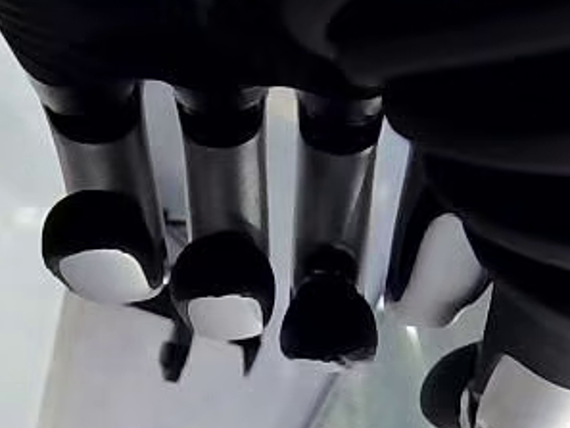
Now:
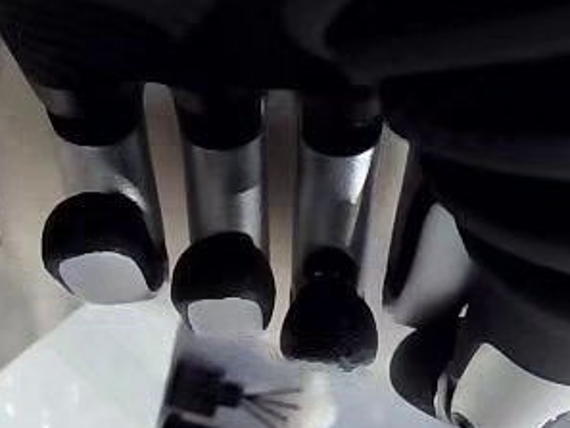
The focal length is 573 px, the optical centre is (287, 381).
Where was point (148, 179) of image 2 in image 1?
on the gripper
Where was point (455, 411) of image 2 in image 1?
on the gripper
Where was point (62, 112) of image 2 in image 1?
on the gripper
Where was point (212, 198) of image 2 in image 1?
on the gripper
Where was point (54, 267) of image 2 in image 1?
on the gripper
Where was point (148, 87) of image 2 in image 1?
on the gripper
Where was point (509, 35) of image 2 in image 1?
on the gripper
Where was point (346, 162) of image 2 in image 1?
on the gripper
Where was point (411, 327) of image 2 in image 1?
on the gripper
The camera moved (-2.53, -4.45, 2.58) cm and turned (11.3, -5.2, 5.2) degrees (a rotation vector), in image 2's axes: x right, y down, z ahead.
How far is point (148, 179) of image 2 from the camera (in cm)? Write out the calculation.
Match in image 1: it moves with the camera, so can't triangulate
Depth by eye ~ 10.3 cm
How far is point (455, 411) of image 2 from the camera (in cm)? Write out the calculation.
Match in image 1: it moves with the camera, so can't triangulate
Depth by eye ~ 9.9 cm
